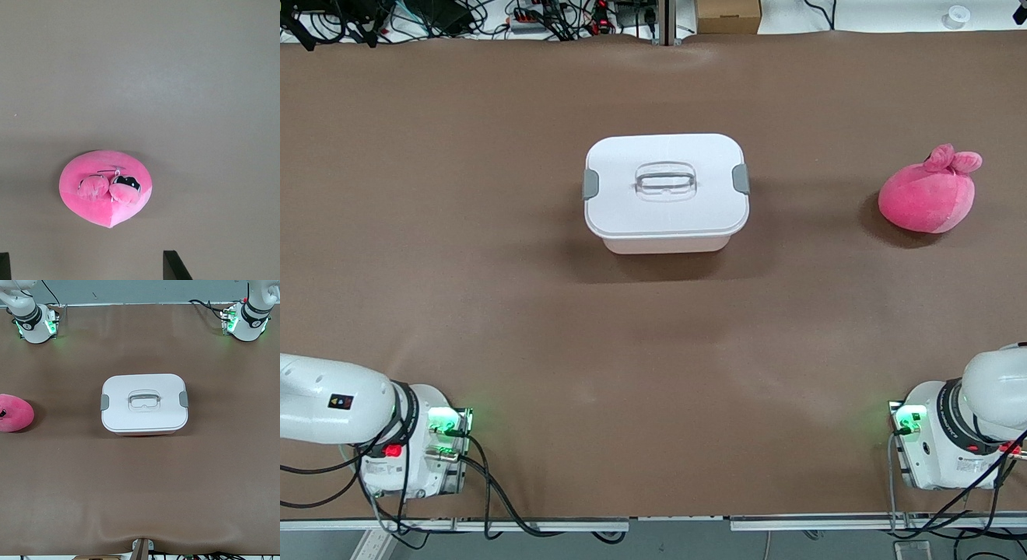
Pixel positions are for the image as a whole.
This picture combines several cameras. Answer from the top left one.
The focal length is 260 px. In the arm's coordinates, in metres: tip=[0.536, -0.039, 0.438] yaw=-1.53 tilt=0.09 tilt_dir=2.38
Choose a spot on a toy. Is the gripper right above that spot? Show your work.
Toy: at (107, 188)
Where the gripper would land: (108, 160)
Offset right in the picture: about 0.000 m
Offset up in the picture: about -0.035 m
Picture right, in the arm's axes = (cos(yaw), sin(yaw)) = (cos(-1.53), sin(-1.53)) = (0.041, -0.999)
Picture up, in the arm's axes = (-sin(yaw), cos(yaw)) = (0.999, 0.041)
Move = offset right * picture right + offset up * picture up = 0.000 * (0.041, -0.999) + (-0.035) * (0.999, 0.041) = (-0.035, -0.001) m
Target = tip + move = (0.536, -0.039) + (-0.035, -0.001) = (0.501, -0.040) m
Distance to move = sqrt((-0.035)^2 + (-0.001)^2) = 0.035 m
Lined up (within 0.02 m)? 0.035 >= 0.02, so no
